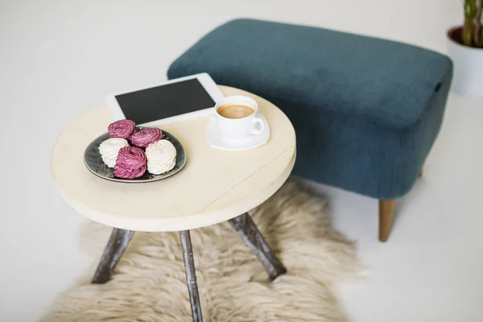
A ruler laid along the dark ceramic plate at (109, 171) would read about 0.2 m.
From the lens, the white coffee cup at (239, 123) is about 1.5 m away.
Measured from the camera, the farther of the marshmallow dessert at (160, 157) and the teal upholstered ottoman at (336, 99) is the teal upholstered ottoman.
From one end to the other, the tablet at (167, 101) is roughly 0.2 m.
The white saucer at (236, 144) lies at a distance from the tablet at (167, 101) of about 0.2 m.
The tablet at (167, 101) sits 1.7 m from the camera.
